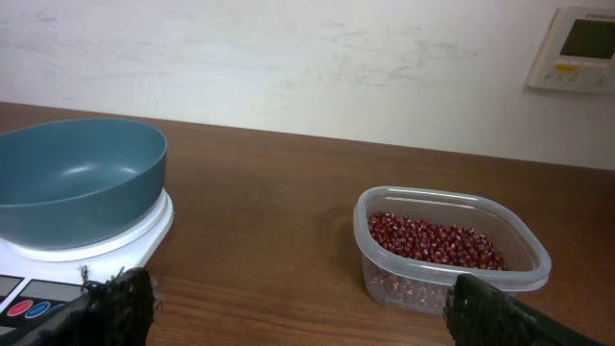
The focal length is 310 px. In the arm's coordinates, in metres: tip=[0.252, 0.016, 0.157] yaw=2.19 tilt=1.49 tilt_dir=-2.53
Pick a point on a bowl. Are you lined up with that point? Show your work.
Bowl: pixel (82, 164)
Where the gripper would land if it went straight down: below the image
Offset right in the image ≈ -0.252 m
Offset up in the image ≈ 0.246 m
Image right, in the arm's axes = (cos(yaw), sin(yaw)) = (cos(2.19), sin(2.19)) = (-0.580, 0.814)
Image up, in the arm's axes = (-sin(yaw), cos(yaw)) = (-0.814, -0.580)
Move = offset right × image right + offset up × image up = -0.252 × (-0.580, 0.814) + 0.246 × (-0.814, -0.580) = (-0.054, -0.348) m
New position = tip + move = (0.252, 0.016) + (-0.054, -0.348) = (0.198, -0.332) m
Length of the move = √((-0.054)² + (-0.348)²) = 0.352 m
Lined up (within 0.02 m)? 0.352 ≥ 0.02, so no
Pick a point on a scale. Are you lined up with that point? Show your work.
Scale: pixel (41, 280)
Where the gripper would land if it went straight down: below the image
Offset right in the image ≈ -0.213 m
Offset up in the image ≈ 0.115 m
Image right, in the arm's axes = (cos(yaw), sin(yaw)) = (cos(2.19), sin(2.19)) = (-0.580, 0.814)
Image up, in the arm's axes = (-sin(yaw), cos(yaw)) = (-0.814, -0.580)
Move = offset right × image right + offset up × image up = -0.213 × (-0.580, 0.814) + 0.115 × (-0.814, -0.580) = (0.030, -0.240) m
New position = tip + move = (0.252, 0.016) + (0.030, -0.240) = (0.282, -0.224) m
Length of the move = √(0.030² + (-0.240)²) = 0.242 m
Lined up (within 0.02 m)? 0.242 ≥ 0.02, so no
